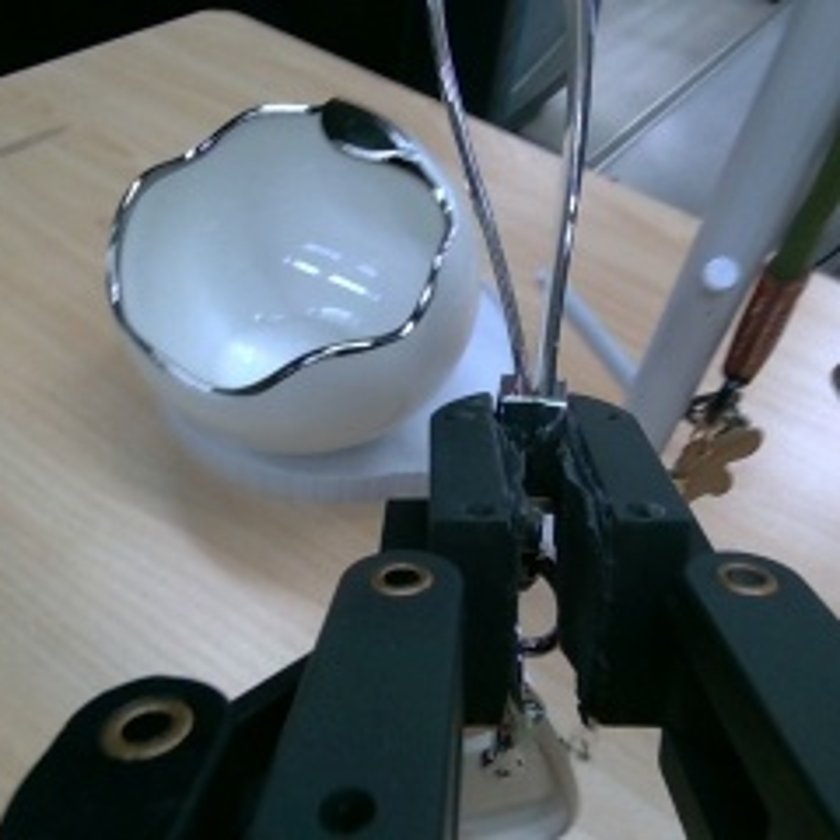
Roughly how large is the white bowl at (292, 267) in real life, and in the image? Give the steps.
Physical size ~ 11.8 cm
Edges: (148, 373), (450, 189)
Size in the image = sqrt((450 - 148)**2 + (373 - 189)**2) = 354 px
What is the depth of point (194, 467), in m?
0.304
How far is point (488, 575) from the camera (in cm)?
7.9
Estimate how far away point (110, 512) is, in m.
0.285
